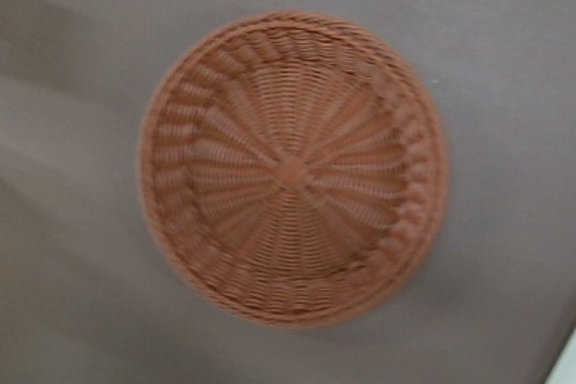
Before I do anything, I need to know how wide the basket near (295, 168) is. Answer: around 293 millimetres
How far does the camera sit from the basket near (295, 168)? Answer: around 575 millimetres
